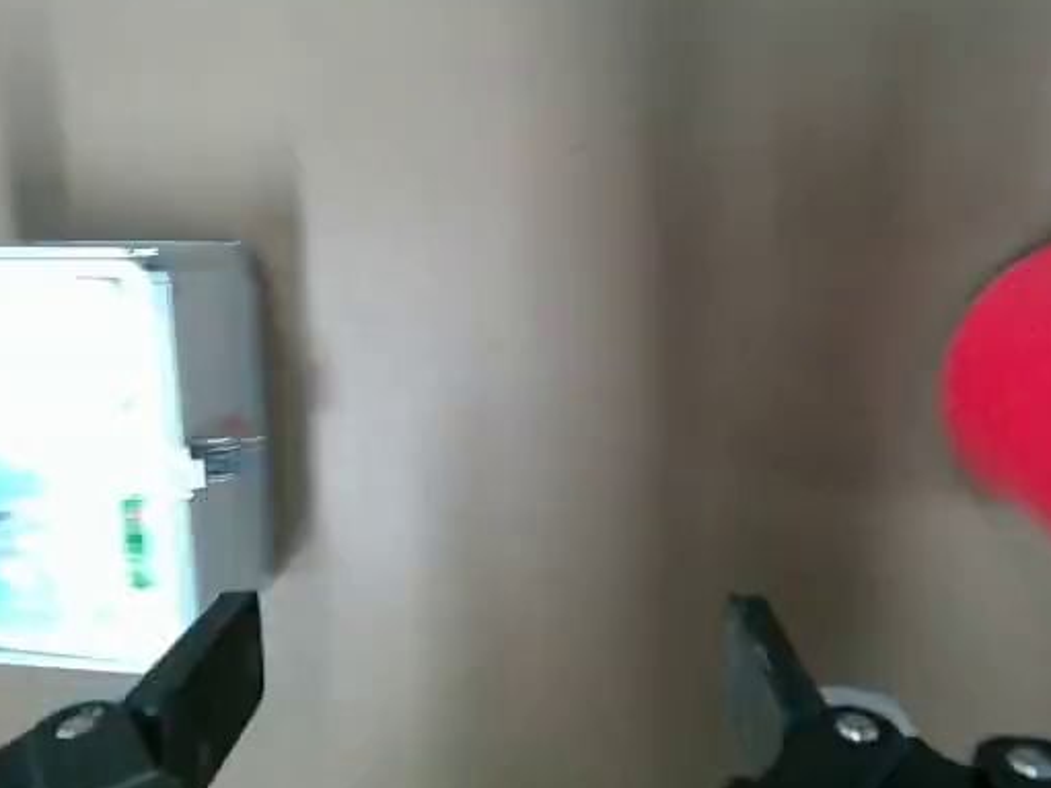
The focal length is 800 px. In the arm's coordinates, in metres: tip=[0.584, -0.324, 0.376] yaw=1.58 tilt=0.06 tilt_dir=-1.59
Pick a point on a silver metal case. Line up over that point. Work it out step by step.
Silver metal case: pixel (75, 451)
Where the gripper would land: (573, 351)
Gap right in the picture ≈ -0.297 m
Gap up in the picture ≈ -0.050 m
Picture right, in the arm's axes = (cos(yaw), sin(yaw)) = (cos(1.58), sin(1.58)) = (-0.009, 1.000)
Picture up, in the arm's axes = (-sin(yaw), cos(yaw)) = (-1.000, -0.009)
Move = gap right × picture right + gap up × picture up = -0.297 × (-0.009, 1.000) + (-0.050) × (-1.000, -0.009) = (0.053, -0.297) m
New position = tip + move = (0.584, -0.324) + (0.053, -0.297) = (0.637, -0.621) m
Distance to move = √(0.053² + (-0.297)²) = 0.302 m
Lined up to begin with (within 0.02 m)? 0.302 ≥ 0.02, so no
